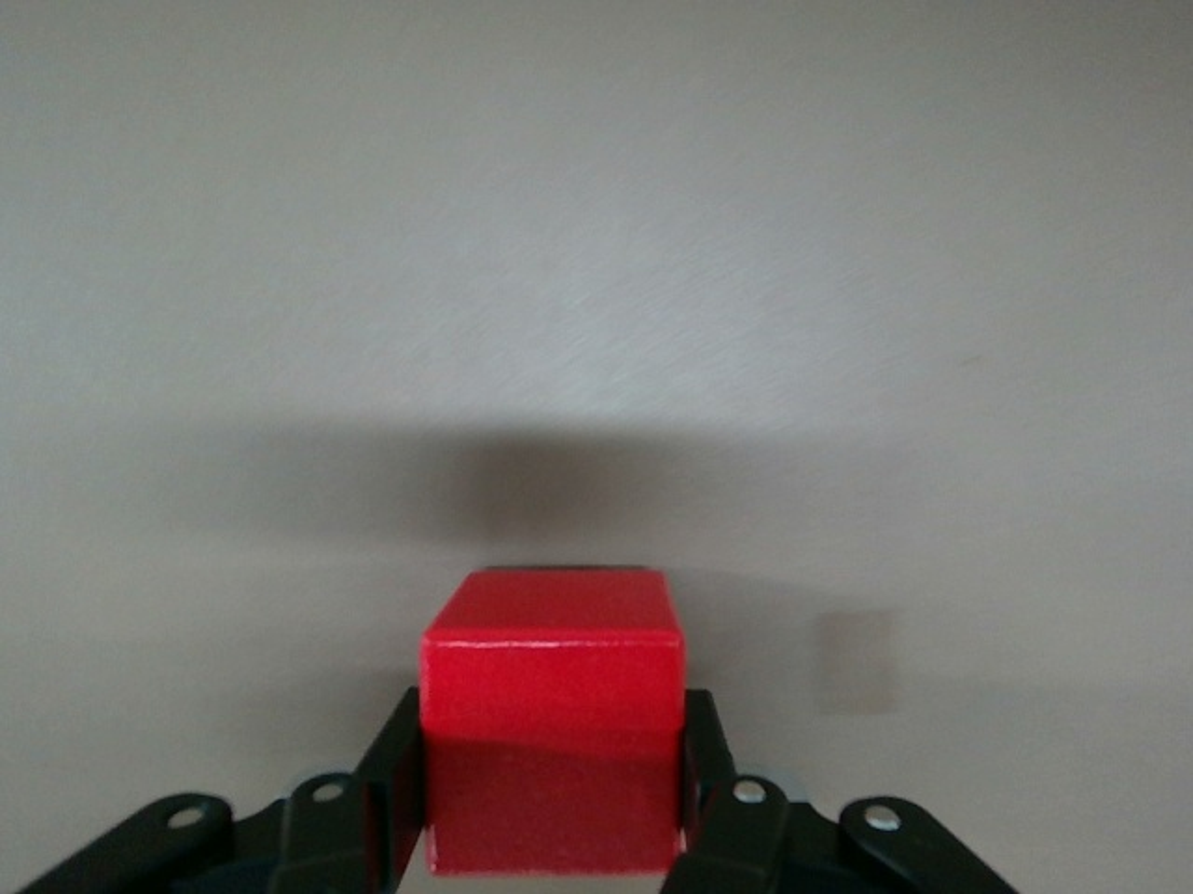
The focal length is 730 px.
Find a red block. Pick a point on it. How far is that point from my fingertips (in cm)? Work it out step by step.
Where the fingertips would meet: pixel (557, 728), depth ≈ 16.4 cm
Red block: pixel (552, 669), depth ≈ 13.6 cm
Forward = object depth - fingertip depth = 13.6 - 16.4 = -2.8 cm
Right of the fingertips ≈ 0.1 cm
Down from the fingertips ≈ -2.2 cm
Total distance = √(forward² + right² + down²) = √((-2.8)² + 0.1² + (-2.2)²) = 3.6 cm
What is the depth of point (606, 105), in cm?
18.5
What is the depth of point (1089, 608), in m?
0.199
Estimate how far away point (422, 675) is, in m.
0.137
